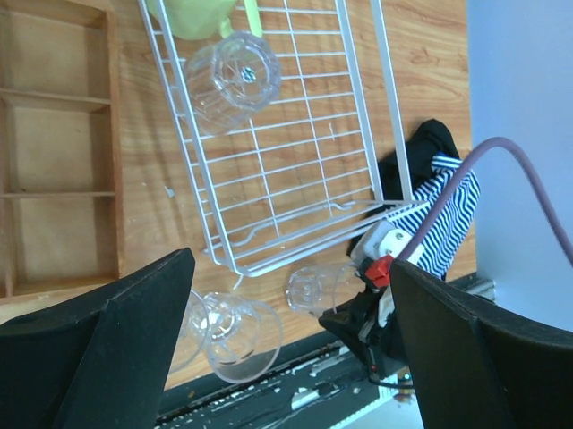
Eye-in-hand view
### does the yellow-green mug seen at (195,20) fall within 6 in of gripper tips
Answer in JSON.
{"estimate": false}

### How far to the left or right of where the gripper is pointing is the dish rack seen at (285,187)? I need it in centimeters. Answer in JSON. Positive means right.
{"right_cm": -1.4}

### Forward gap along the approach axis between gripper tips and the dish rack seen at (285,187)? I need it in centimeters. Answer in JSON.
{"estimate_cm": 25.7}

